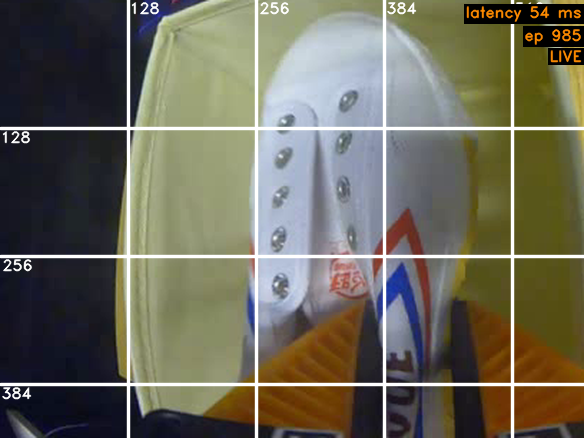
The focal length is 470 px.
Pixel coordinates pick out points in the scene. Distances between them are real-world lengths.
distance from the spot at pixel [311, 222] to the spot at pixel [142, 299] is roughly 11.9 centimetres
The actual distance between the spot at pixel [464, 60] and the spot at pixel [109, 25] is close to 80.0 centimetres.
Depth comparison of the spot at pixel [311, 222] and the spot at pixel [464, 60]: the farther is the spot at pixel [464, 60].
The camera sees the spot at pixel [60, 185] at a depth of 78.8 centimetres.
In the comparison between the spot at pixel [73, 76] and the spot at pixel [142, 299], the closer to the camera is the spot at pixel [142, 299].
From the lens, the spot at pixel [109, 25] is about 80.9 centimetres away.
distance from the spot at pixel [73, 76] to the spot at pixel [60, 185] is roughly 22.3 centimetres
